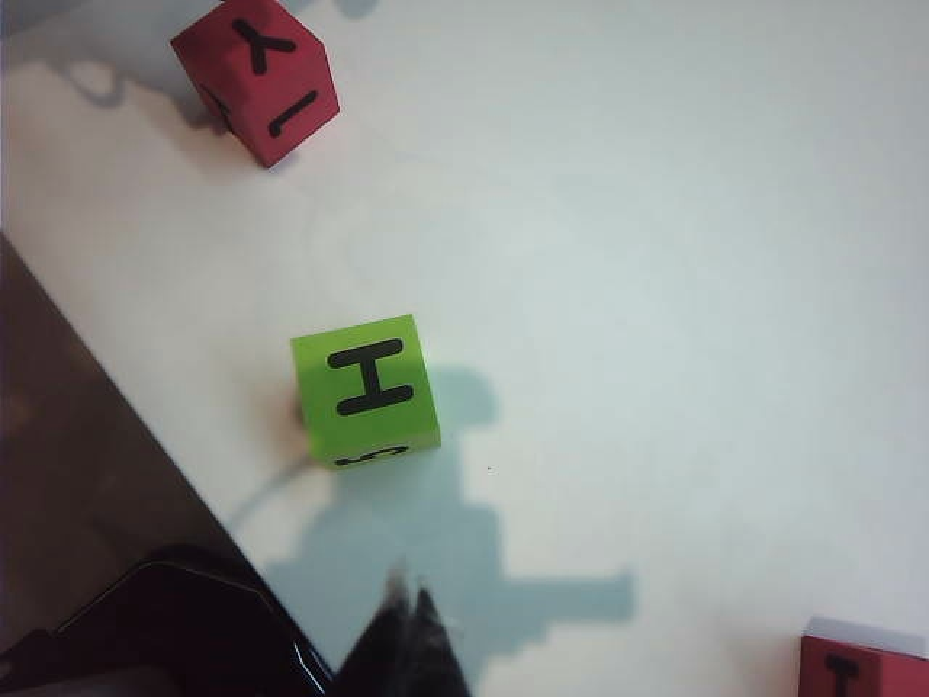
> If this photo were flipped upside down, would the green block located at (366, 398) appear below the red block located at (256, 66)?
No
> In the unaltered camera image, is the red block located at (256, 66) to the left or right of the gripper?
Left
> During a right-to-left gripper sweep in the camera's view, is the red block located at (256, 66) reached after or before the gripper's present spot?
After
